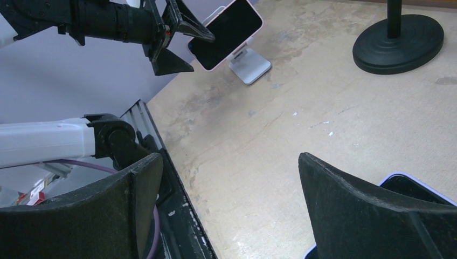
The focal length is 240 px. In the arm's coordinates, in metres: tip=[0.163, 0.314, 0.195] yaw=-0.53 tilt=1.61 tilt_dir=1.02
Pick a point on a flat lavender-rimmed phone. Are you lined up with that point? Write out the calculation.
Flat lavender-rimmed phone: pixel (415, 189)
Going straight down, the gripper lands at: (312, 237)
Gap right in the image ≈ 0.115 m
Gap up in the image ≈ 0.026 m
Image right, in the arm's axes = (cos(yaw), sin(yaw)) = (cos(-0.53), sin(-0.53)) = (0.863, -0.506)
Image up, in the arm's axes = (-sin(yaw), cos(yaw)) = (0.506, 0.863)
Move = gap right × image right + gap up × image up = 0.115 × (0.863, -0.506) + 0.026 × (0.506, 0.863) = (0.112, -0.036) m
Target = tip + move = (0.163, 0.314) + (0.112, -0.036) = (0.275, 0.278) m
Distance to move = √(0.112² + (-0.036)²) = 0.118 m
Lined up (within 0.02 m)? 0.118 ≥ 0.02, so no
